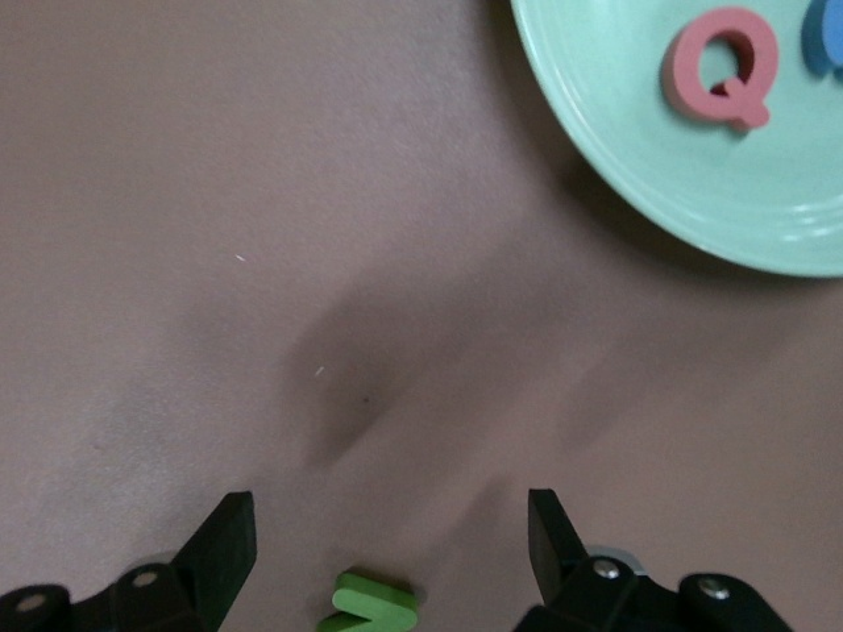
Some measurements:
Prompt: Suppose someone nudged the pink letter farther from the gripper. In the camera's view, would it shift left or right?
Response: Right.

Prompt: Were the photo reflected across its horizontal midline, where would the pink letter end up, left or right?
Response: Right.

